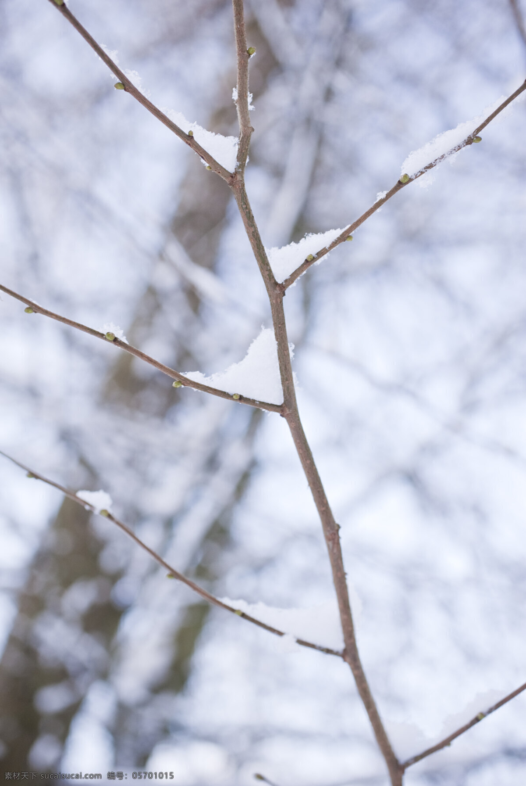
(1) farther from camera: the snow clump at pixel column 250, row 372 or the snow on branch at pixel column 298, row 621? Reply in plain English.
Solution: Probably the snow on branch.
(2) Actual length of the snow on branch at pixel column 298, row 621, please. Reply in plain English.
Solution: My estimate is 2.3 inches.
